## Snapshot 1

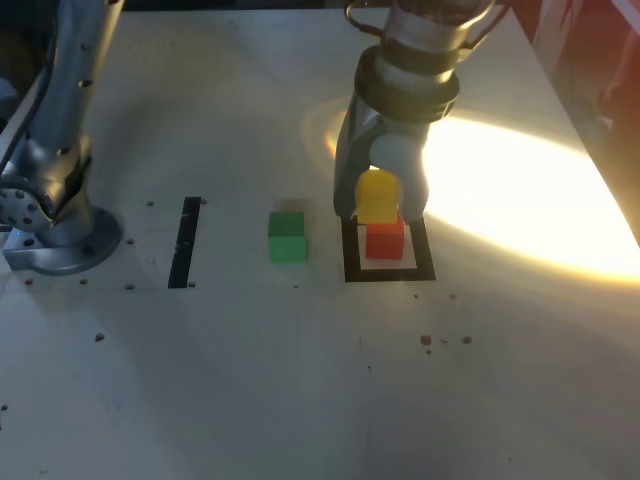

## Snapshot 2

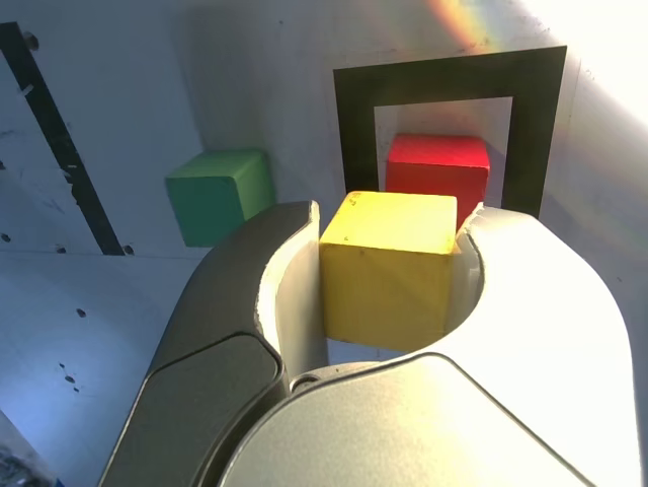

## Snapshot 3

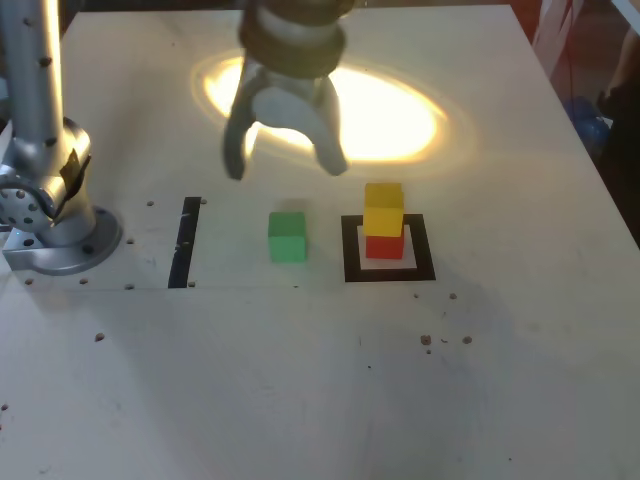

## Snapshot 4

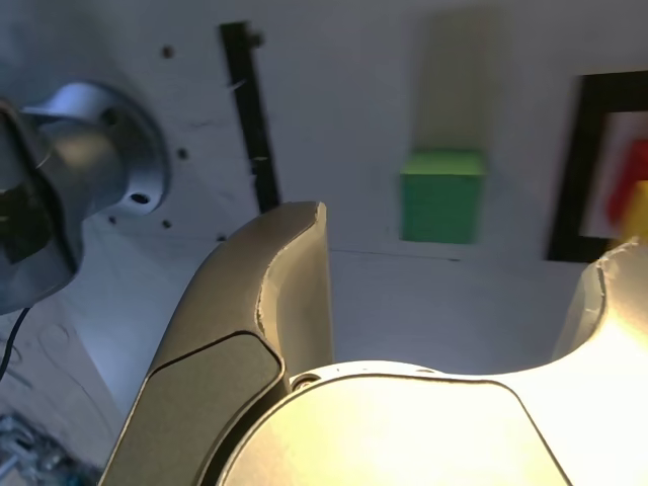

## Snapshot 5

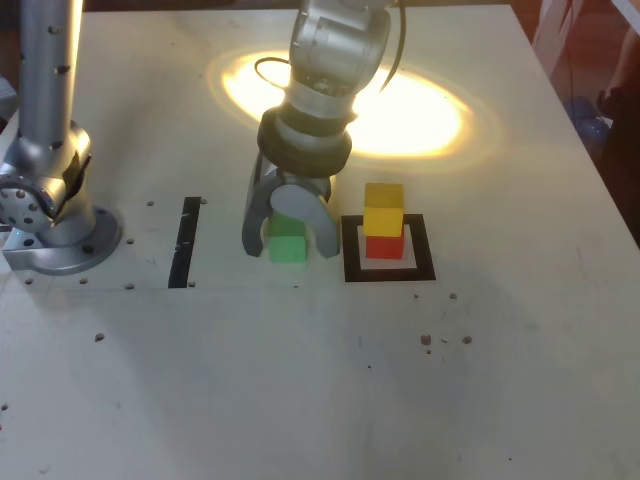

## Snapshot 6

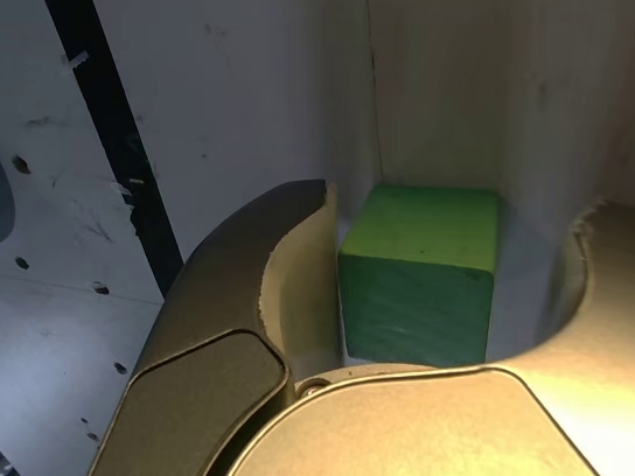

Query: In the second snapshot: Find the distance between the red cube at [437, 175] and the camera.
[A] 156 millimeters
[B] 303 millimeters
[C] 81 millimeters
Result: [A]
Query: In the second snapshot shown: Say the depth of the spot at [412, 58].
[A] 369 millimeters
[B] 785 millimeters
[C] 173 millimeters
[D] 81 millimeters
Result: [C]
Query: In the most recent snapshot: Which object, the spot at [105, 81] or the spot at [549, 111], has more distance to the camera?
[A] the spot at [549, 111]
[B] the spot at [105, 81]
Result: [B]
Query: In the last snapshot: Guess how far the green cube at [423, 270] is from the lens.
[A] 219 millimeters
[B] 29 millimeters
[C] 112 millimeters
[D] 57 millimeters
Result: [C]
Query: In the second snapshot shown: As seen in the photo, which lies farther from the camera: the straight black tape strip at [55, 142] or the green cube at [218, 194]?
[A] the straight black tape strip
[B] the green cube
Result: [A]
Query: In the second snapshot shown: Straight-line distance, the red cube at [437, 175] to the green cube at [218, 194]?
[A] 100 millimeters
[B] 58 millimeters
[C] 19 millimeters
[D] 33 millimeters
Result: [A]
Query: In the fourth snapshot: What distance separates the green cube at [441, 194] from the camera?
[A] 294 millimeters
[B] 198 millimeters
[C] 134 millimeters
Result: [B]
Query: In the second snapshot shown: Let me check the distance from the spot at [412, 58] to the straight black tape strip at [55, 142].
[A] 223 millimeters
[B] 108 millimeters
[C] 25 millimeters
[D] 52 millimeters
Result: [A]
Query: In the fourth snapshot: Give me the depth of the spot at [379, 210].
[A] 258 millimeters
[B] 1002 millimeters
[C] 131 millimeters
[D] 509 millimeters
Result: [A]
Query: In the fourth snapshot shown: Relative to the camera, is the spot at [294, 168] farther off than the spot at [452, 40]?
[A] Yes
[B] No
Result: [A]
